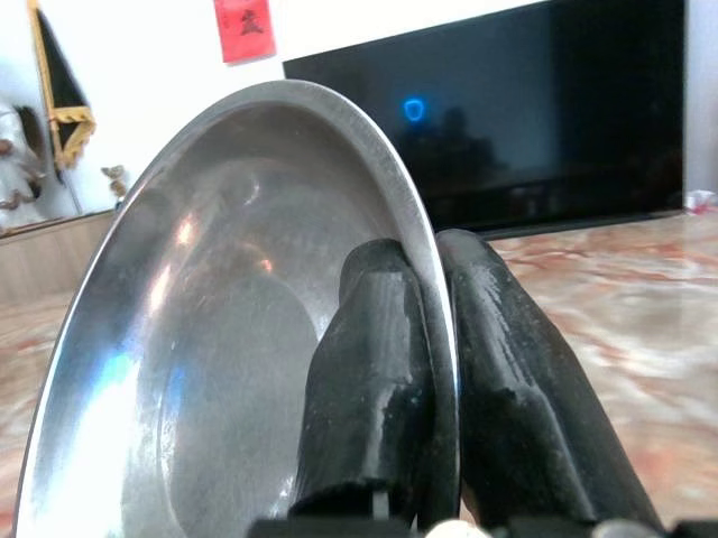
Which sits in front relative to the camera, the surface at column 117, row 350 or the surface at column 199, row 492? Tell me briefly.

Closer: the surface at column 199, row 492

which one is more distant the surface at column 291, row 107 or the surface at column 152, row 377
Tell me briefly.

It's the surface at column 152, row 377.

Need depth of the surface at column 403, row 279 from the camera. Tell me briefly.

About 71 millimetres from the camera.

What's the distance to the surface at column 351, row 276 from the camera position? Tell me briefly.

The surface at column 351, row 276 sits about 78 millimetres away.

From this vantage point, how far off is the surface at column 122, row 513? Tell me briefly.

Roughly 164 millimetres.

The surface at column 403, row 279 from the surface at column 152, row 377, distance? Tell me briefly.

The distance is about 153 millimetres.

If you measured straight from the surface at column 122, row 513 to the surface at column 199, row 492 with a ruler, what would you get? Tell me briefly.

It comes to 39 millimetres.

